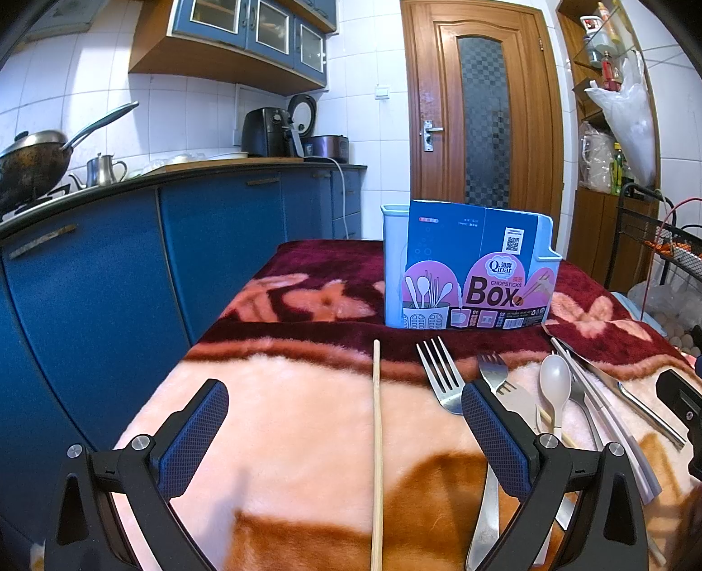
[request] Need to know the nearer one: point (400,74) or point (467,442).
[reply] point (467,442)
[request] How far is point (473,178) beyond the matt wooden chopstick at pixel (377,444) as seen from the camera?
[reply] ~117.5 centimeters
[request] What is the depth value of point (542,146)?
[reply] ~108.9 centimeters
[request] Estimate how far the matt wooden chopstick at pixel (377,444) lies from point (473,178) in the physical scene.
[reply] ~149.6 centimeters
[request] Give me the range from the camera to point (185,286).
[reply] ~59.0 centimeters
[request] Find the depth of point (330,182).
[reply] ~120.9 centimeters
[request] Distance of point (525,372) from the lens?
[reply] ~18.3 centimeters
